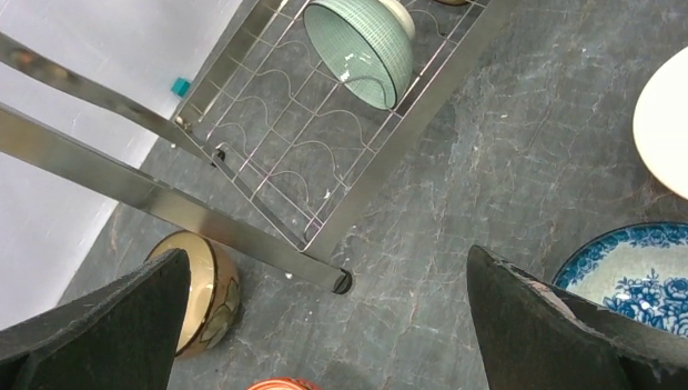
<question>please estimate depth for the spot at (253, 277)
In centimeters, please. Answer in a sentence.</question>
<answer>The spot at (253, 277) sits 50.3cm from the camera.</answer>
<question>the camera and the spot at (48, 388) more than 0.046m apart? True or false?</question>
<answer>True.</answer>
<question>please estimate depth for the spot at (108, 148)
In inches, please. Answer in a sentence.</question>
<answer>The spot at (108, 148) sits 27.6in from the camera.</answer>
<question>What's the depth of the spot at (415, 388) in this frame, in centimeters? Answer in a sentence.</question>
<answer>The spot at (415, 388) appears at a camera distance of 36.9cm.</answer>
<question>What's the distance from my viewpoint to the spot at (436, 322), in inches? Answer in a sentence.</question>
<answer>The distance from the camera to the spot at (436, 322) is 14.9in.</answer>
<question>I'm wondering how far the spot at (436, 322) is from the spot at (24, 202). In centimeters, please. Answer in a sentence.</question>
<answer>The distance from the spot at (24, 202) to the spot at (436, 322) is 59.3cm.</answer>
